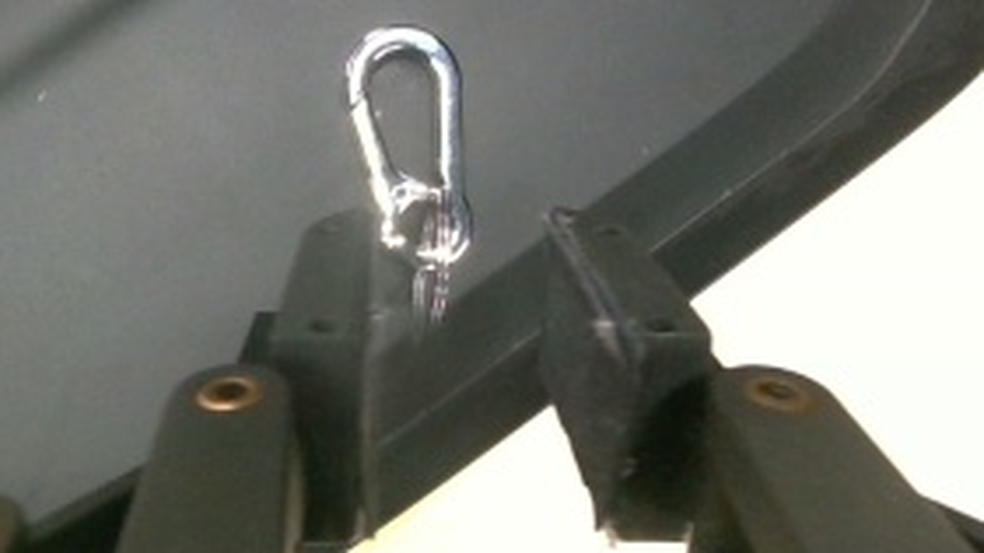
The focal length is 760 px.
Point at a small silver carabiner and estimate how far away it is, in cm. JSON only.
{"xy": [397, 187], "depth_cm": 15.5}
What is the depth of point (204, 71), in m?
0.151
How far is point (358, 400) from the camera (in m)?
0.076
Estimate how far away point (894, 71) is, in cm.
16.9
